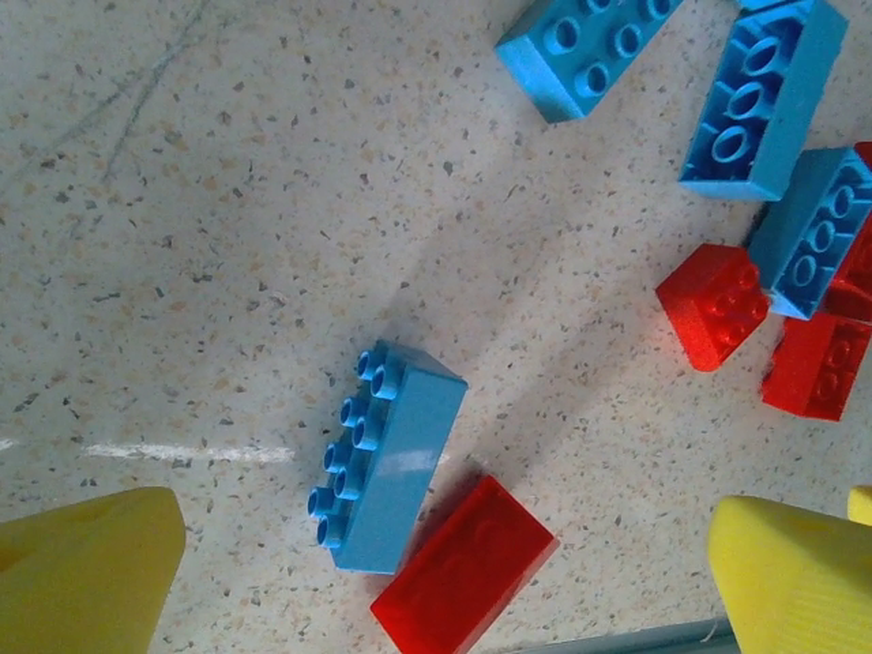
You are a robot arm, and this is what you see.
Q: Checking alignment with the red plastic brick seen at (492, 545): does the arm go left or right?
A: right
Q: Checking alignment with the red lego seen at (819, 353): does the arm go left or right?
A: right
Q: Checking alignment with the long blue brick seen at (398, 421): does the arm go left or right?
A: left
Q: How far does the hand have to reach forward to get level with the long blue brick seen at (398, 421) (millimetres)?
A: 53
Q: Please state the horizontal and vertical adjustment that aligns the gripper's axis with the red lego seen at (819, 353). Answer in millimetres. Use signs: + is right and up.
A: 169, -45
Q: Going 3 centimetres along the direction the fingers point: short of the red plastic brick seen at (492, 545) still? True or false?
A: true
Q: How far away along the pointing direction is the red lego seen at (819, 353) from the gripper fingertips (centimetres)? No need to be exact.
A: 14
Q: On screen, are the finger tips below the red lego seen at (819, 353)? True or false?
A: true
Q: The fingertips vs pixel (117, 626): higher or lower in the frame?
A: higher
